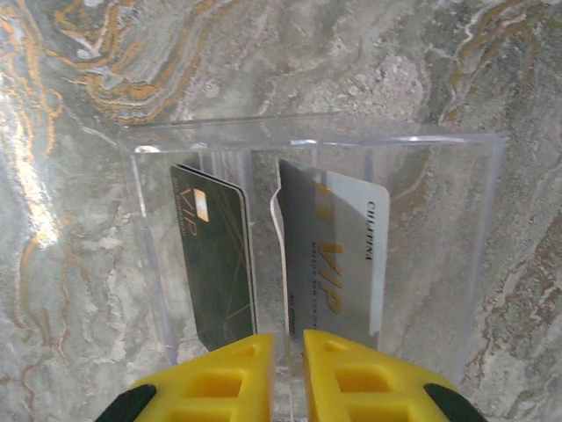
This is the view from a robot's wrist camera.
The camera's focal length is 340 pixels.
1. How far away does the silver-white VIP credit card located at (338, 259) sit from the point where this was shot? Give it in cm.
10.2 centimetres
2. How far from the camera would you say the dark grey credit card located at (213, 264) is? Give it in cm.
12.5 centimetres
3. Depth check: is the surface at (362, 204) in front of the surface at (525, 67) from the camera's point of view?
yes
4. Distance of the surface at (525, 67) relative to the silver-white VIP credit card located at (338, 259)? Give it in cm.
12.4 centimetres
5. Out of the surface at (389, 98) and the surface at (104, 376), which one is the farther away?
the surface at (104, 376)
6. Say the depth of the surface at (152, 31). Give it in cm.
12.6 centimetres
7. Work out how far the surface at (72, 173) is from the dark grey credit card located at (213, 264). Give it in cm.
7.2 centimetres
